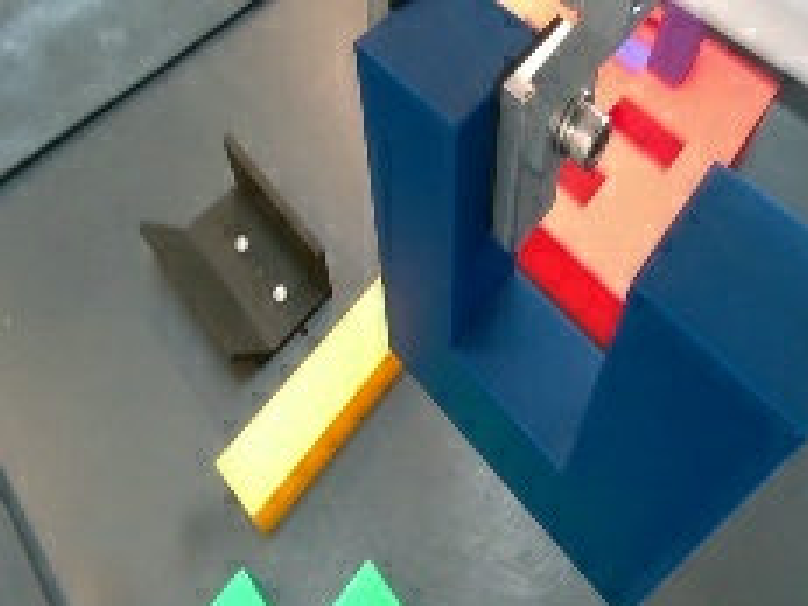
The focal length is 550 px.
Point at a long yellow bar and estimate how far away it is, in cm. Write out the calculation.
Position in the image: (295, 436)
Endpoints: (292, 380), (352, 433)
Span in the image = √((352 − 292)² + (433 − 380)²) = 80 px
Physical span ≈ 5.1 cm
Depth = focal length × physical span ÷ span in the image = 550 × 5.1 ÷ 80 = 35.1 cm
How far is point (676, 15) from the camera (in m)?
0.430
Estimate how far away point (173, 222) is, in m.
0.460
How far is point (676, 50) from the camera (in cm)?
44.5
